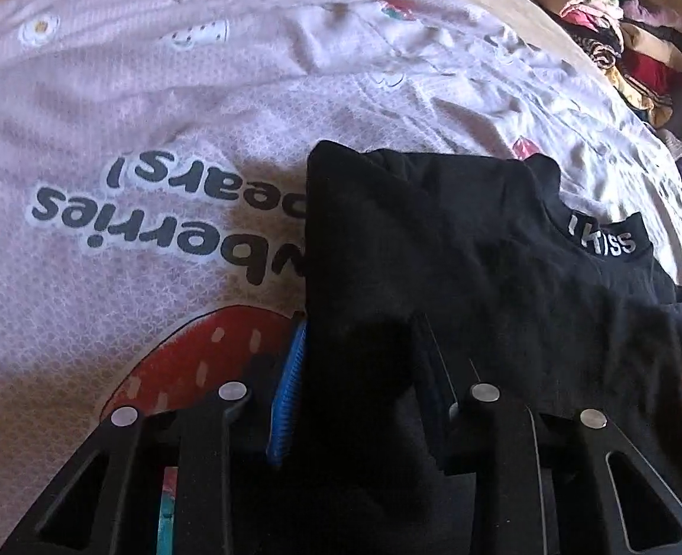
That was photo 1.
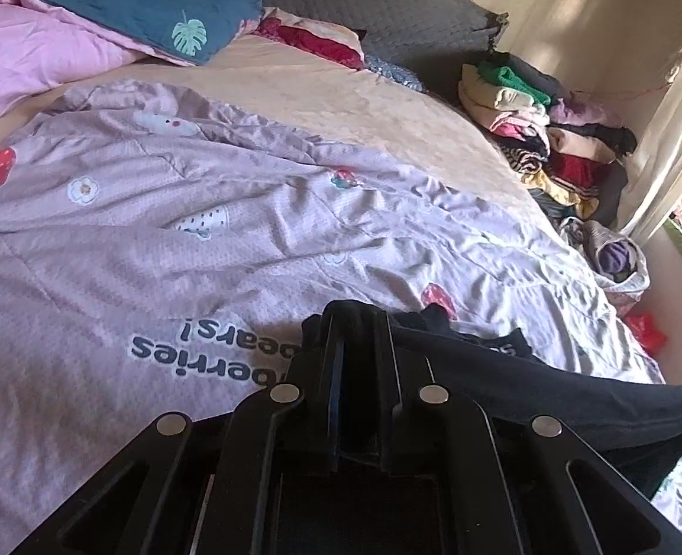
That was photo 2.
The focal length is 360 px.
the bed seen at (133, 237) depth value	296 mm
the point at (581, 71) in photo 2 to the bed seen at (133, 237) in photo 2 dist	2833 mm
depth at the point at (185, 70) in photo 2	694 mm
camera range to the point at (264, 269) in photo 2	351 mm
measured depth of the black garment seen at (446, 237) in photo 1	153 mm
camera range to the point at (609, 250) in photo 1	217 mm
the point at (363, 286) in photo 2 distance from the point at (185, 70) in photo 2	690 mm
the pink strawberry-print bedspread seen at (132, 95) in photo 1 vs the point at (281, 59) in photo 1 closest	The pink strawberry-print bedspread seen at (132, 95) in photo 1
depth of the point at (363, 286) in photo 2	393 mm
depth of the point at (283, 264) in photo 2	367 mm
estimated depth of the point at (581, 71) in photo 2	1861 mm
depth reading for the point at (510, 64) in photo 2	1366 mm
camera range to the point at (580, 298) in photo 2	628 mm
